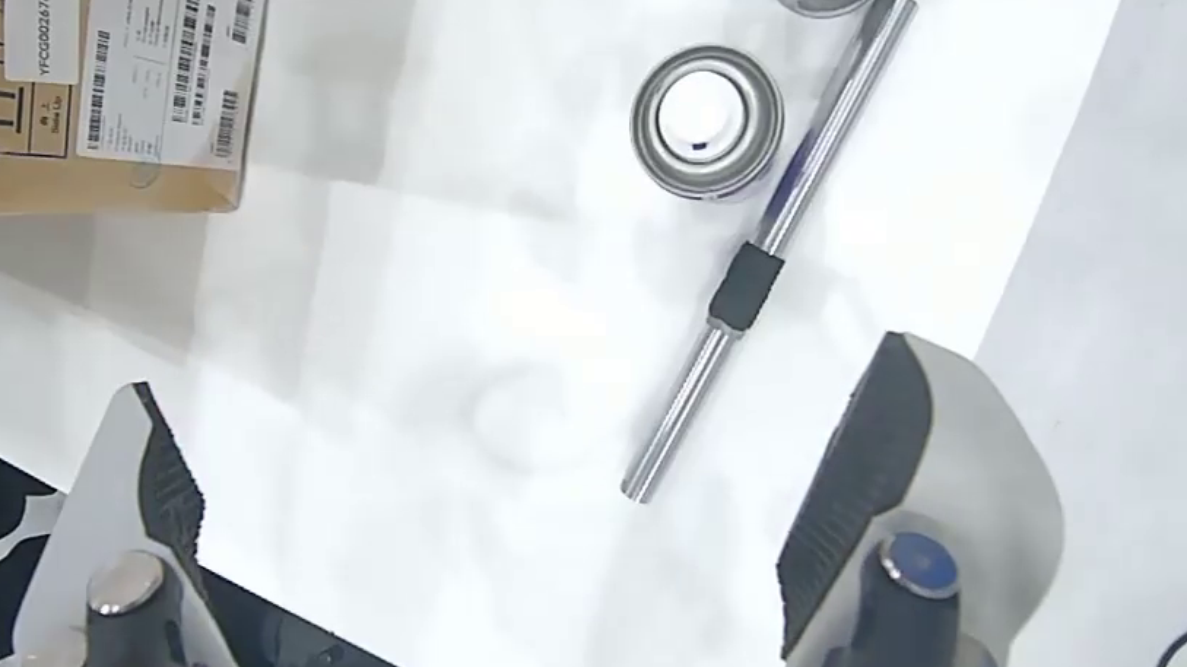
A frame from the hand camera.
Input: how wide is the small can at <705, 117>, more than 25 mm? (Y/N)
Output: Y
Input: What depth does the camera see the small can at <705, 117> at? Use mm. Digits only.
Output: 194
